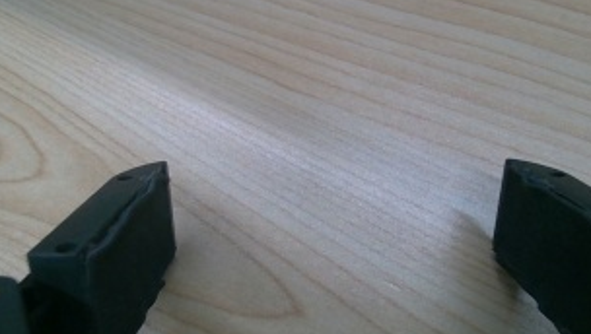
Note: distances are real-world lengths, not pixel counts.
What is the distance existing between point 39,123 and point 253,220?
0.227ft

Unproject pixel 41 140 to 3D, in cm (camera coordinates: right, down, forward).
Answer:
(-7.1, -0.7, 11.8)

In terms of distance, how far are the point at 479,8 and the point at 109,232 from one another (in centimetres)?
13.6

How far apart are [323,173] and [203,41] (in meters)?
0.060

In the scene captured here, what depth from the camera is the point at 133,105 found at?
0.404 feet

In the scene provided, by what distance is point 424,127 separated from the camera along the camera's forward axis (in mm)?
120

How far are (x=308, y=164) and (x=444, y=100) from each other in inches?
1.80

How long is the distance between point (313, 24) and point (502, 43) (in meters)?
0.062

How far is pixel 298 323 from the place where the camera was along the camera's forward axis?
0.096m

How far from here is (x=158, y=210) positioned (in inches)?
3.16

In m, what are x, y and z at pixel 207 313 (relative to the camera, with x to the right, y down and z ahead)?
(-0.020, 0.033, 0.097)

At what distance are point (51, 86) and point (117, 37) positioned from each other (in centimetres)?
2.5

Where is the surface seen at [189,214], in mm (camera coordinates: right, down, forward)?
(-27, 12, 108)

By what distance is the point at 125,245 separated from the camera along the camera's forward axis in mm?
67

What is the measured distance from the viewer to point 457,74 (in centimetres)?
12.9

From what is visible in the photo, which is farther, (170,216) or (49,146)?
(49,146)

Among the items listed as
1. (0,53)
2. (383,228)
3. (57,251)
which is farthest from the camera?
(0,53)

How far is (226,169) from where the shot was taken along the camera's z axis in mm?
114

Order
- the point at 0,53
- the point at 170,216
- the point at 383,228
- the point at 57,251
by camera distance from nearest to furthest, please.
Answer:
the point at 57,251 < the point at 170,216 < the point at 383,228 < the point at 0,53

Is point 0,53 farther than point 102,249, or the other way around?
point 0,53

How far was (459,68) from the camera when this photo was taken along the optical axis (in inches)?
5.11

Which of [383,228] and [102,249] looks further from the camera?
[383,228]

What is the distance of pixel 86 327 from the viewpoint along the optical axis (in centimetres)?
5.9
